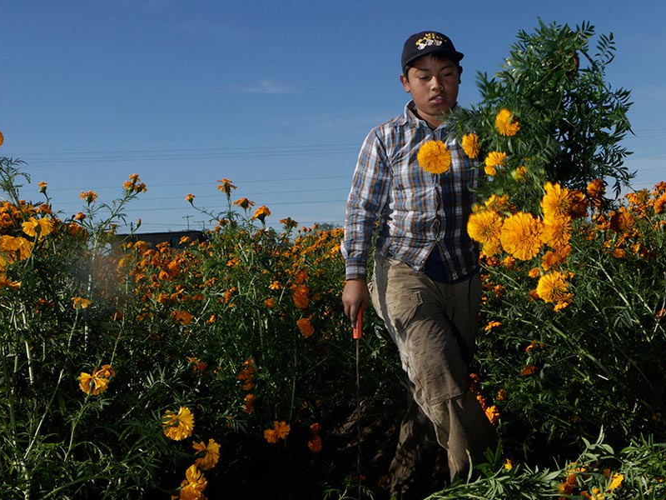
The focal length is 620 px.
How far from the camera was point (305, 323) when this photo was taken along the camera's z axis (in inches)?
117

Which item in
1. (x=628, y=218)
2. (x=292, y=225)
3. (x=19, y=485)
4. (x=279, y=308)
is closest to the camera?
(x=19, y=485)

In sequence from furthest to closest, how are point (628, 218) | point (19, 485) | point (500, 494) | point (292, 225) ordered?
point (292, 225) → point (628, 218) → point (19, 485) → point (500, 494)

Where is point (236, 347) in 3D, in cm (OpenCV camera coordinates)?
(-48, 48, 308)

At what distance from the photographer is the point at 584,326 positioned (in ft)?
8.14

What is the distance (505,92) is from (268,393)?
1.75 meters

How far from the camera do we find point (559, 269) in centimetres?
275

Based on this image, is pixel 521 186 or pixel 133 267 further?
pixel 133 267

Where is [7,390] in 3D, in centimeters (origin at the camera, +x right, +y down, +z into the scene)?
(-117, 50, 227)

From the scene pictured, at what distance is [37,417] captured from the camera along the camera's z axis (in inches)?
91.8

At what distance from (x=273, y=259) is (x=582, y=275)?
1.53m

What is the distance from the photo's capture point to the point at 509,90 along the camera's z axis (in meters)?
2.32

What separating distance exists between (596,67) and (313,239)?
13.1 ft

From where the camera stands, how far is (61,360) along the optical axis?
2.50 m

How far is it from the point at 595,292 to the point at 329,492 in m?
1.37

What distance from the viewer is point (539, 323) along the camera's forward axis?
2.74 m

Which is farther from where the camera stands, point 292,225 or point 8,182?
point 292,225

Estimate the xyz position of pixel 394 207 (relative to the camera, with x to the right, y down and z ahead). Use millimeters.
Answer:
(274, -191, 2778)

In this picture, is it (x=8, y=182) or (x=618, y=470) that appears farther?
(x=8, y=182)

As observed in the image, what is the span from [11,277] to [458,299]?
1805 millimetres

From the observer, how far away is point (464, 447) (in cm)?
244

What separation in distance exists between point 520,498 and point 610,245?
2.12 metres

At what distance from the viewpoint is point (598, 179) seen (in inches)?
88.4
